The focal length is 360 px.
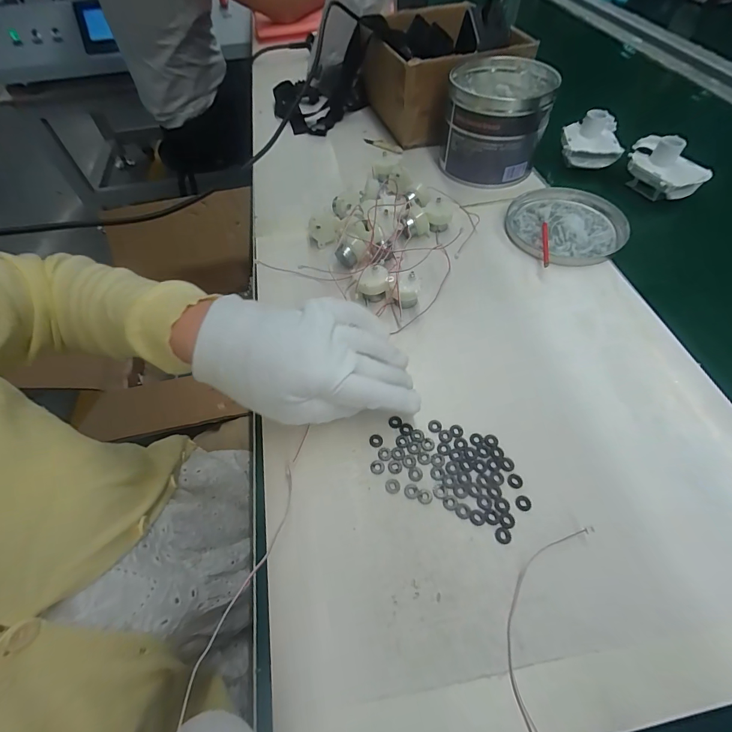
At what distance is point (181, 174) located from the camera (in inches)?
43.64

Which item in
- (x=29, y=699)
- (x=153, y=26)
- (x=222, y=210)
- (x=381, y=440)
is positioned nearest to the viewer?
(x=29, y=699)

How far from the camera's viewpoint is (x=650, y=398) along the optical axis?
0.300 metres

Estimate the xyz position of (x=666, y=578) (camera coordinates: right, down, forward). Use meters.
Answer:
(0.191, 0.135, 0.230)

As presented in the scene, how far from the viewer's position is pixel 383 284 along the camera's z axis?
350 millimetres

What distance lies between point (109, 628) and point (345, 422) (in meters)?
0.187

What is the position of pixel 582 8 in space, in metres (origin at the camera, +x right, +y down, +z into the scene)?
(0.521, -0.861, 0.870)

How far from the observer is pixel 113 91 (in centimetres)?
116.8

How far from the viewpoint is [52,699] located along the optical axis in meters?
0.171

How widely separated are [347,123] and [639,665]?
2.330 feet

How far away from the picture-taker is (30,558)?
0.595 feet

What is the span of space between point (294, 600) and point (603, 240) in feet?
1.529

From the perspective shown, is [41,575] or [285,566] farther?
[285,566]

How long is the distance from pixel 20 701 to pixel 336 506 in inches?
6.76

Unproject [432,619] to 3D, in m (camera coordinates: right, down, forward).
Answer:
(0.041, 0.156, 0.222)

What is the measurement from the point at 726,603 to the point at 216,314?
36.8 centimetres

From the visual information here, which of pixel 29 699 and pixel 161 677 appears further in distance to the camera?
pixel 161 677

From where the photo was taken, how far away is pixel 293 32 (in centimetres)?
81.6

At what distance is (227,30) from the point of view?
3.929 ft

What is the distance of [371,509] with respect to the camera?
0.258 m

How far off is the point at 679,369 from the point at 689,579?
16.6cm

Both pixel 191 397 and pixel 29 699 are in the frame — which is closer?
pixel 29 699

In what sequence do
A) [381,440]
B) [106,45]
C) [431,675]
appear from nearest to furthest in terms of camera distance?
[431,675] < [381,440] < [106,45]
